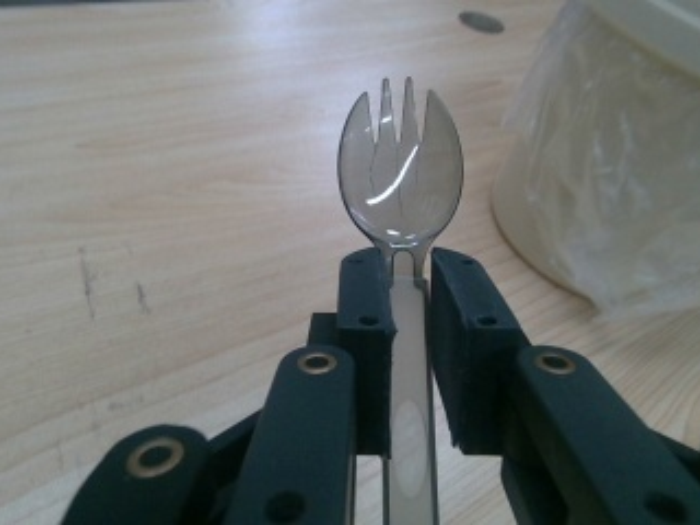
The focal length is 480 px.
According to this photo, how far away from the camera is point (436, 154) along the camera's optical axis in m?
0.118

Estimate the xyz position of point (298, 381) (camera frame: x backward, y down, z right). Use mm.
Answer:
(-68, 17, -7)

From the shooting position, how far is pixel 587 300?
0.263 m

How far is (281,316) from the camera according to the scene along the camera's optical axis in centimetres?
22.4

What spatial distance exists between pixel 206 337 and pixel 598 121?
0.195m

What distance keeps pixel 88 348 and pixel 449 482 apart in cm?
15.8

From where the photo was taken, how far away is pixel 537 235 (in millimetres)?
253

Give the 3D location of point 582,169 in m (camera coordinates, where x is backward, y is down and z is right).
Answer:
(-0.215, -0.043, 0.107)

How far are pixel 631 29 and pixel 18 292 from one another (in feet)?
0.906

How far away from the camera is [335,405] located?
62mm

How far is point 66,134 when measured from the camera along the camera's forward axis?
28.0cm

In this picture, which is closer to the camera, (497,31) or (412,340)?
(412,340)

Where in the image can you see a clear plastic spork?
(399, 173)

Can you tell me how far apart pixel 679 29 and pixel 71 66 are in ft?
1.153

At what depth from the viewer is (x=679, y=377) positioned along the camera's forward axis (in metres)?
0.239

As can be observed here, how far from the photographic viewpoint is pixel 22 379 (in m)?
0.186

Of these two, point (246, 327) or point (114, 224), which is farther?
point (114, 224)

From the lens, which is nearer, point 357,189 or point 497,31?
point 357,189
